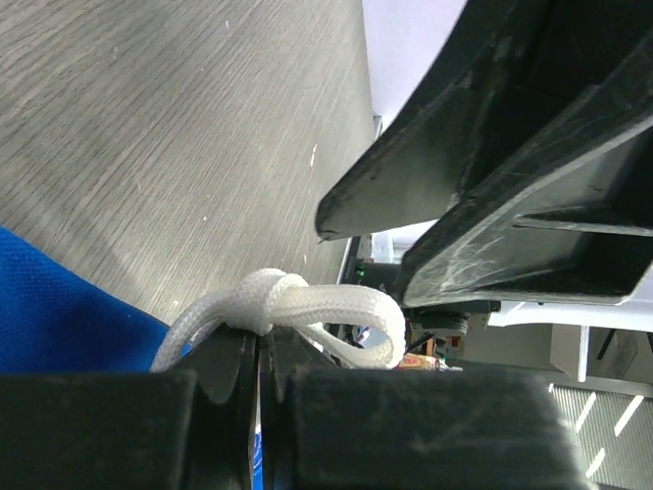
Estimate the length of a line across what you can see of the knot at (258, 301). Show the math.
Real size ≈ 1.7 cm
Opposite edges: (237, 328), (283, 271)
Apparent size = √((283 − 237)² + (328 − 271)²) = 73 px
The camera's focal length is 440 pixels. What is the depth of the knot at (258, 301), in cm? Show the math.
Depth = focal length × real size / apparent size = 440 × 1.7 / 73 = 10.2 cm
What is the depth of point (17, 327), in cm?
8.7
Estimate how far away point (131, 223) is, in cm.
16.8
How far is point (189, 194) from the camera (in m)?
0.205
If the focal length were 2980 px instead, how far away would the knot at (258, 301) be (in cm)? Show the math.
Depth = focal length × real size / apparent size = 2980 × 1.7 / 73 = 69.4 cm
